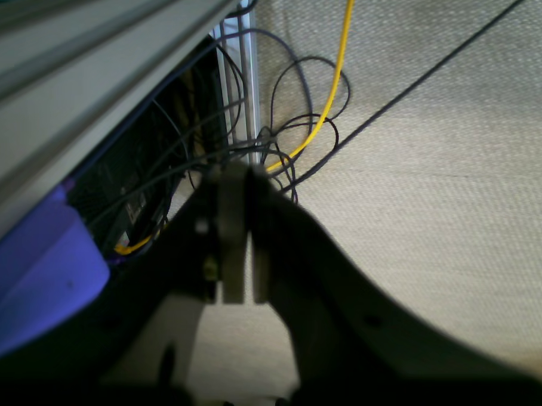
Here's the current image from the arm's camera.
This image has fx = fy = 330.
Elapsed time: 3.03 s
Is the grey frame beam near 11,91 more distant from the camera than 70 millimetres?
Answer: Yes.
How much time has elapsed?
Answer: 3.03 s
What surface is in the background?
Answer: A pale, woven-looking surface
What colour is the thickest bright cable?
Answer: It is yellow.
Tell me the distance from the viewpoint to the spot at 468,256. (Unit: millimetres) A rough figure will do. Tell me briefly.
Answer: The spot at 468,256 is at a depth of 897 millimetres.
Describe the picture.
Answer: A blurry dark gripper is in front of tangled thin black wires and a yellow cable, with grey metal bars and a purple-blue object at the left and a pale woven-looking surface behind.
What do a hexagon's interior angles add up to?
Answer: They add up to 720 degrees.
